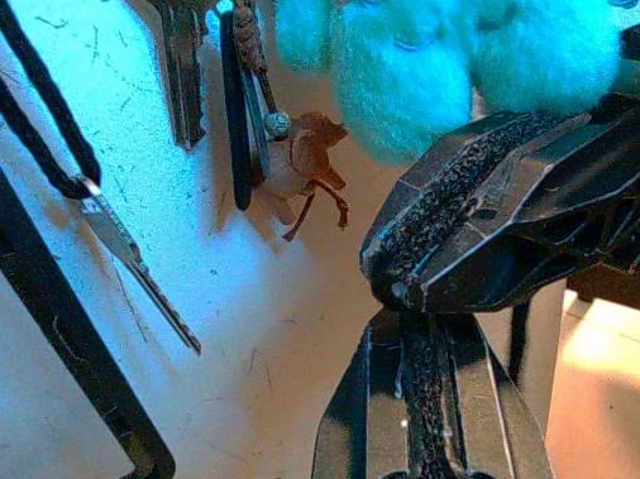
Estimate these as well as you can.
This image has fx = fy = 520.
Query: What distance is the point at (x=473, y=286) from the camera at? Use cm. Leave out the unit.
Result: 8.5
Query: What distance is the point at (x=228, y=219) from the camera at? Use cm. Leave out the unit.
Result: 13.9
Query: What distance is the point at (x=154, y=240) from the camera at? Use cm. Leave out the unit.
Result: 12.6
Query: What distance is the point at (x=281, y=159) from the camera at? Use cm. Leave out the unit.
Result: 13.5
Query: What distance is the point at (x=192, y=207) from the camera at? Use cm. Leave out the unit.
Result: 13.1
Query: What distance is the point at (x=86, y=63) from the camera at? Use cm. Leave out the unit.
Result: 10.5
